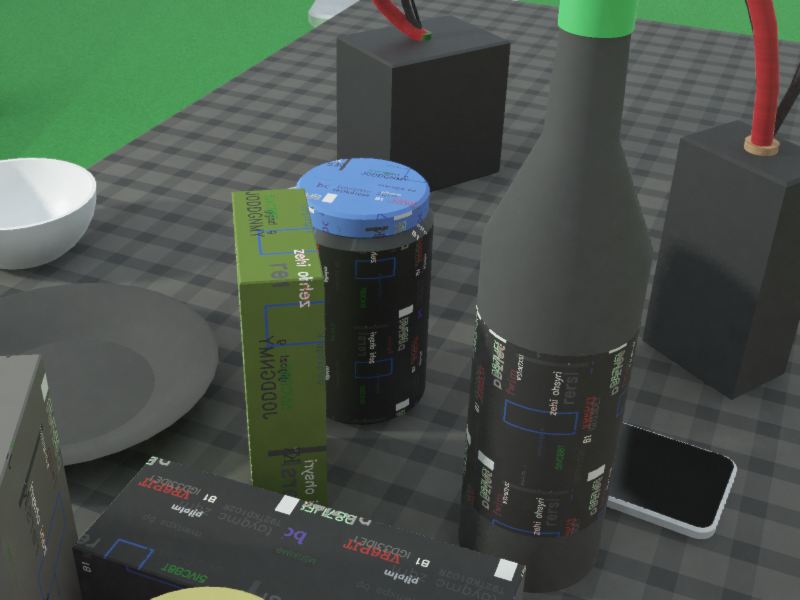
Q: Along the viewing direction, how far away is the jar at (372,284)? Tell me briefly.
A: Roughly 576 mm from the viewpoint.
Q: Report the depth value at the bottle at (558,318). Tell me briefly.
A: It's about 437 mm away.
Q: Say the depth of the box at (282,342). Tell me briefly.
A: The box at (282,342) sits about 475 mm away.
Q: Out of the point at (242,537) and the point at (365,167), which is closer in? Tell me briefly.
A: The point at (242,537) is nearer the lens.
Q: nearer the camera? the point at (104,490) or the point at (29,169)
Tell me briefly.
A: Should be the point at (104,490).
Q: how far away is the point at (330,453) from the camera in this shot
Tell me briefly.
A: 614 mm.
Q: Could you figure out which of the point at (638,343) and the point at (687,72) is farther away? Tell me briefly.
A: The point at (687,72) is more distant.
